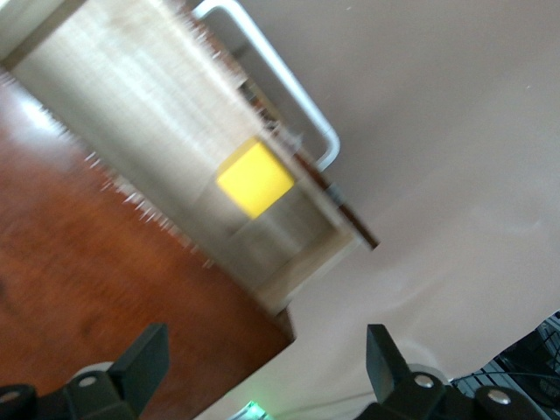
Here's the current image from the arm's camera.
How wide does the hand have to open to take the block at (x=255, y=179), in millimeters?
55mm
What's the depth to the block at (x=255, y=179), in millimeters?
302mm
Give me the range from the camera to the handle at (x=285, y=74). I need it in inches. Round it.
17in
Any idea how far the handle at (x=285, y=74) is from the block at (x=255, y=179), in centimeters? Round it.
19cm
